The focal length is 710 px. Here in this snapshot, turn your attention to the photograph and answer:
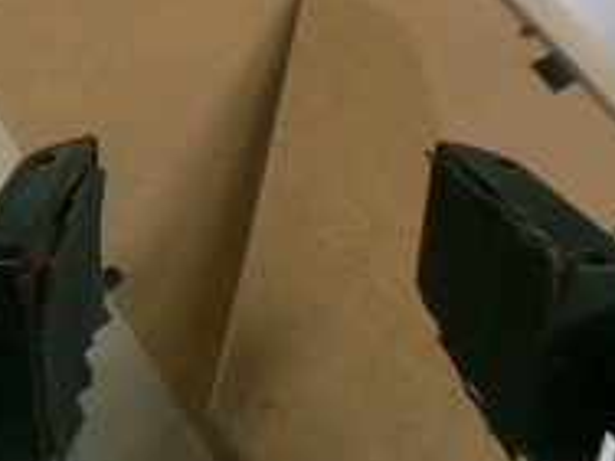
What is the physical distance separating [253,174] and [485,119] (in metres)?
0.094

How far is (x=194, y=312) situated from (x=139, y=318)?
1.4 cm

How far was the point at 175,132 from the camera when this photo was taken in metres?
0.190

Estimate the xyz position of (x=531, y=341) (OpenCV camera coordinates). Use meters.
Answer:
(0.024, 0.012, 0.083)

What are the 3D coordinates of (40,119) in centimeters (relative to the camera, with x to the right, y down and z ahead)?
(-6.9, -2.8, 17.4)

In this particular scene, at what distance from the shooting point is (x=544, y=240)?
83 millimetres

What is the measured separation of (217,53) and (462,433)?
129 mm

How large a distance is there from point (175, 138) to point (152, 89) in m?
0.017

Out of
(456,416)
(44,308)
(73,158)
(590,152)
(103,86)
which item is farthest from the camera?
(590,152)

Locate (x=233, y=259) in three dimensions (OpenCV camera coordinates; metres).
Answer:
(-0.019, 0.007, 0.180)

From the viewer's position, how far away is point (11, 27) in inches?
7.15

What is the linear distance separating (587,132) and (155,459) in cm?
19.5

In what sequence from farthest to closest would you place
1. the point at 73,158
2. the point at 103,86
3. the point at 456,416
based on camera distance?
the point at 103,86 → the point at 456,416 → the point at 73,158

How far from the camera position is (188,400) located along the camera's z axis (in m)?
0.158

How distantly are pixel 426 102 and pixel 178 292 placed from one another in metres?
0.094

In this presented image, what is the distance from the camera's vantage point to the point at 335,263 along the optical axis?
0.487 ft

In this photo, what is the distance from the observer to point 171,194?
0.591ft

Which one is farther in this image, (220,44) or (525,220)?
(220,44)

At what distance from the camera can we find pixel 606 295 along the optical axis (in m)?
0.079

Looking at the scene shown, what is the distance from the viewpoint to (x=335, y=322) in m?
0.138

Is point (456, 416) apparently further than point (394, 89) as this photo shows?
No

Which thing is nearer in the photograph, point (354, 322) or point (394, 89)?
point (354, 322)

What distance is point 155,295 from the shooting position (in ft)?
0.545
